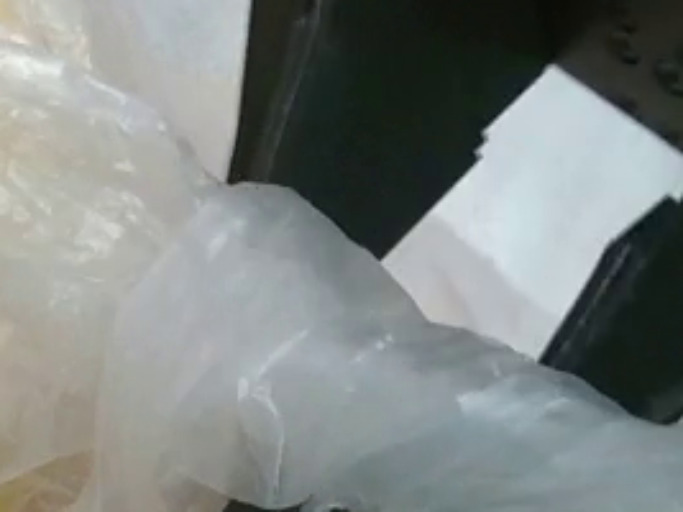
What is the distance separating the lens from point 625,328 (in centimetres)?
10.9

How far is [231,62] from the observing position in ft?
1.046

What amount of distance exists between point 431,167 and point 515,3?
29 millimetres

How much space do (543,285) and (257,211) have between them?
251 mm

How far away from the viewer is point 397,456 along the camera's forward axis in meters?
0.117

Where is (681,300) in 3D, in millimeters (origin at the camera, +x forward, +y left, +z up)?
(102, -35, -5)

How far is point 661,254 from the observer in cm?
10.3

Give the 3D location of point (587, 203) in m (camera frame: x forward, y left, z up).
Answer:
(0.408, -0.098, 0.020)

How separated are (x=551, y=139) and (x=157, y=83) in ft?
0.562

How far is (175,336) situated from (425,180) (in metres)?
0.052

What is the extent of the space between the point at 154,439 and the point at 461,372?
4.4 centimetres

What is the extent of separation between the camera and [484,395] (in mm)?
117

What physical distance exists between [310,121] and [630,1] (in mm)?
46

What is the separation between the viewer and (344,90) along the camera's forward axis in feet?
0.472

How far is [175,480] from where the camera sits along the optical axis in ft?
0.436

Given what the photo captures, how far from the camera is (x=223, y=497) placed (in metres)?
0.126

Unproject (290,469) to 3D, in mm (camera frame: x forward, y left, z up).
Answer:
(120, 6, -26)

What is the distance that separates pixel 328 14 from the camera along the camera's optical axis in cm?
13.4
